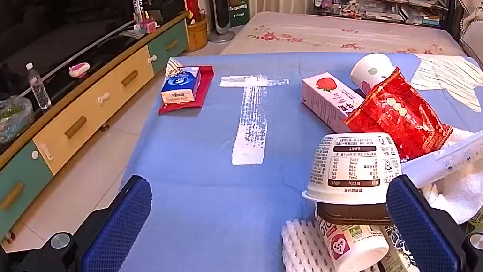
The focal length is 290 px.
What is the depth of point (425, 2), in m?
2.151
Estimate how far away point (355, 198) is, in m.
0.204
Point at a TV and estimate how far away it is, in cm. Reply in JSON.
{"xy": [28, 2], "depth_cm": 103.1}
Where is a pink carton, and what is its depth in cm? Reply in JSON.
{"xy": [328, 100], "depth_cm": 36.6}
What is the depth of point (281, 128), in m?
0.377
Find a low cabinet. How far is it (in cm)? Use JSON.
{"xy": [79, 120], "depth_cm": 121.4}
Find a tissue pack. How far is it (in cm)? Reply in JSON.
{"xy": [180, 84], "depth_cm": 43.0}
